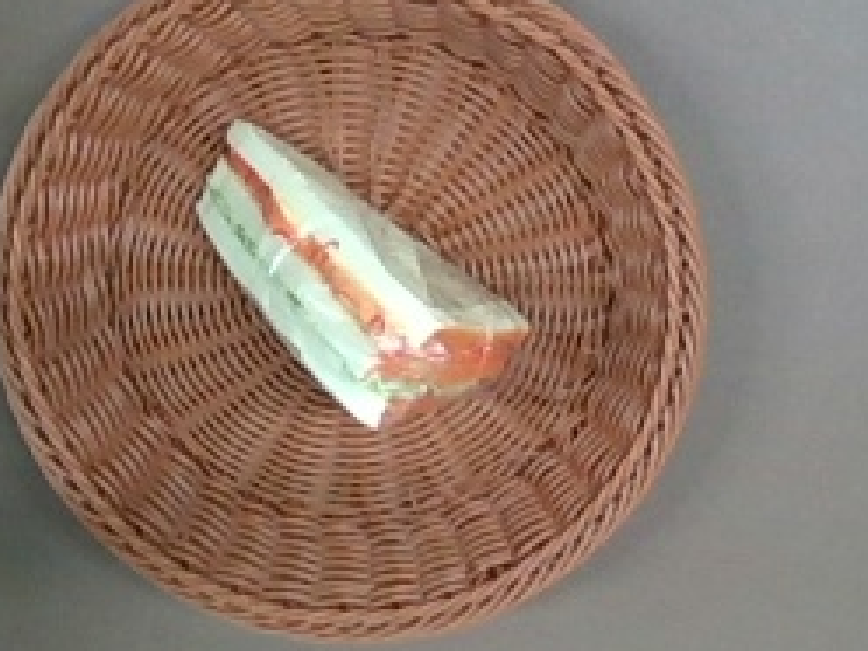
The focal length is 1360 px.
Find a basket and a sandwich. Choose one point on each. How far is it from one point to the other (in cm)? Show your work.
Basket: pixel (99, 442), depth: about 58.4 cm
Sandwich: pixel (351, 274), depth: about 53.3 cm
Offset in the image plane: about 13.7 cm
Depth offset = 58.4 - 53.3 = 5.1 cm
Total distance = sqrt(offset in the image plane^2 + depth offset^2) = sqrt(13.7^2 + 5.1^2) = 14.6 cm
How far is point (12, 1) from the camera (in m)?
0.58
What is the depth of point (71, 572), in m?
0.62
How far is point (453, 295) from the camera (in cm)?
54.6
